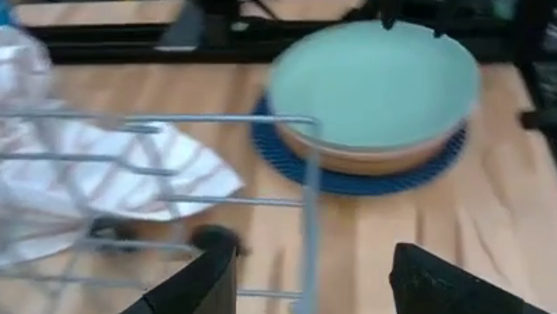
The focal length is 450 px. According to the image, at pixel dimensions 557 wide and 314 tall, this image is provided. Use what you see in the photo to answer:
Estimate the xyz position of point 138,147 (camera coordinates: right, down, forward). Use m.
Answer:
(-0.134, -0.008, 0.424)

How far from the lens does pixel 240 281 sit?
36.4 centimetres

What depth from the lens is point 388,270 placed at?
362mm

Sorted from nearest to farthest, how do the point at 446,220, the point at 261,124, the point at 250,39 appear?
the point at 446,220
the point at 261,124
the point at 250,39

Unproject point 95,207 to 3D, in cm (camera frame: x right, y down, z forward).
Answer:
(-15.4, 4.3, 37.0)

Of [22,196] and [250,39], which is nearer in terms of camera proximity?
[22,196]

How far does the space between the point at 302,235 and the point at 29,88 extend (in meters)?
0.320

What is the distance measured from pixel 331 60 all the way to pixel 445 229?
0.214 metres

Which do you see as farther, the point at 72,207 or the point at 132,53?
the point at 132,53

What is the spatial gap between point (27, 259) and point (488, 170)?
433 millimetres

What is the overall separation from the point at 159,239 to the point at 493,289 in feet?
1.162

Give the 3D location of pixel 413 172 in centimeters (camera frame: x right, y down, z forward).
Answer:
(12.2, 1.5, 41.2)

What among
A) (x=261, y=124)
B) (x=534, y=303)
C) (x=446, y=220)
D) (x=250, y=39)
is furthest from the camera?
(x=250, y=39)

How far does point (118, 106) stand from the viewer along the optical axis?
54.4cm

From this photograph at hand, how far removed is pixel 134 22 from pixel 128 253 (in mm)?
422

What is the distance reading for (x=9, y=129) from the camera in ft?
1.308

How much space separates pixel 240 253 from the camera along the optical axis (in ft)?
1.254

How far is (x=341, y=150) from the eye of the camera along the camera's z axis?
388 mm

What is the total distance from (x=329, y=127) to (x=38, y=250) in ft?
0.963

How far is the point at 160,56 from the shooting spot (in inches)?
23.52

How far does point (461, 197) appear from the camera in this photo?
1.345ft

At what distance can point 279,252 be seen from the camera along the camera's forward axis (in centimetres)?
38.1

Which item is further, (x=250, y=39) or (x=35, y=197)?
(x=250, y=39)
